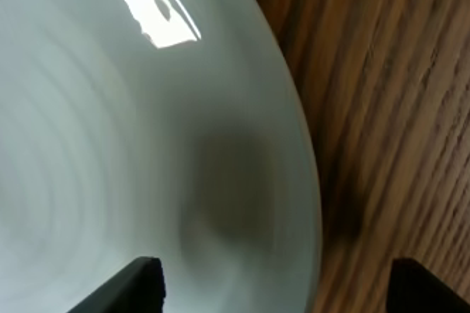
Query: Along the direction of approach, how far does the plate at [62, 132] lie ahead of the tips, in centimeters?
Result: 2.1 cm
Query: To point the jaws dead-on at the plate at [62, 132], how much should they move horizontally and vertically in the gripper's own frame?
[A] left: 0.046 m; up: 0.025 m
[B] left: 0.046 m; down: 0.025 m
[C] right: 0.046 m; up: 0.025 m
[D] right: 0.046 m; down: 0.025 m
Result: [A]
